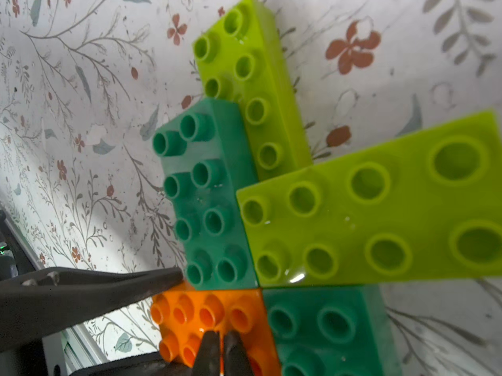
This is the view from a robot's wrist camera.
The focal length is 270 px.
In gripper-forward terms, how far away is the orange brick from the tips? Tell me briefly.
Around 1.5 centimetres forward.
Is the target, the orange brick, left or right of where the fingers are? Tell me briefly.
Left!
